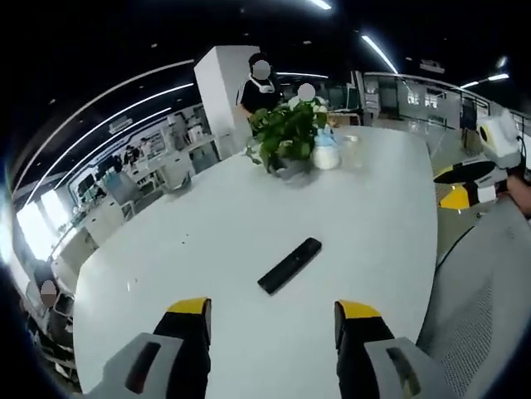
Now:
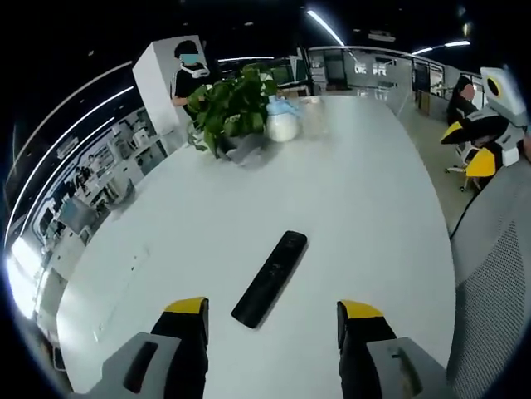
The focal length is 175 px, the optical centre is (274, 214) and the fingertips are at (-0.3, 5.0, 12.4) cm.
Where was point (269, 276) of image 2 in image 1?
[290, 264]
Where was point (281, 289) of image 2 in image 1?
[293, 275]
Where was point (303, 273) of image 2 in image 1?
[312, 267]
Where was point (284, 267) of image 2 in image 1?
[300, 261]
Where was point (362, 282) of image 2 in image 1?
[352, 283]
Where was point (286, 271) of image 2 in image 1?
[300, 264]
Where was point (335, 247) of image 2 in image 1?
[340, 255]
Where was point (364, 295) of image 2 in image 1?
[359, 295]
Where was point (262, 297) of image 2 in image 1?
[281, 275]
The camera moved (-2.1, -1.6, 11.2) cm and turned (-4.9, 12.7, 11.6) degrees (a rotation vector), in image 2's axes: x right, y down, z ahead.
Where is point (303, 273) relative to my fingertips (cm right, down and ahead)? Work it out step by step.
In image 1: (312, 267)
Lens distortion: small
Without the rotation = (312, 267) rotated by (4.9, -12.7, -11.6) degrees = (280, 245)
Disparity in y = 245 - 273 = -28 px
Pixels from centre = 245 - 214 = 31 px
Depth = (focal length × move down - pixels from centre × move ahead) / disparity = (175 × (-1.6) - 31 × 11.2) / (-28) = (-280 - 347.2) / (-28) = -627.2 / (-28) = 22.4 cm
Right of the camera ≈ 3.9 cm
Down from the camera ≈ 7.9 cm
Offset = (right, down, depth) - fingertips = (3.9, 7.9, 22.4) - (-0.3, 5.0, 12.4) = (4.2, 2.9, 10.0) cm
Between the fingers? no
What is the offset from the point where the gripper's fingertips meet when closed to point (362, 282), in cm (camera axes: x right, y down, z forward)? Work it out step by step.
In image 1: (352, 283)
Lens distortion: noticeable, but triangulation still works here
Without the rotation = (352, 283) rotated by (4.9, -12.7, -11.6) degrees = (317, 250)
Disparity in x = 317 - 362 = -45 px
Pixels from centre = 317 - 274 = 43 px
Depth = (focal length × move right - pixels from centre × move ahead) / disparity = (175 × (-2.1) - 43 × 11.2) / (-45) = (-367.5 - 481.6) / (-45) = -849.1 / (-45) = 18.9 cm
Right of the camera ≈ 11.0 cm
Down from the camera ≈ 8.5 cm
Offset = (right, down, depth) - fingertips = (11.0, 8.5, 18.9) - (-0.3, 5.0, 12.4) = (11.3, 3.5, 6.5) cm
Between the fingers? no
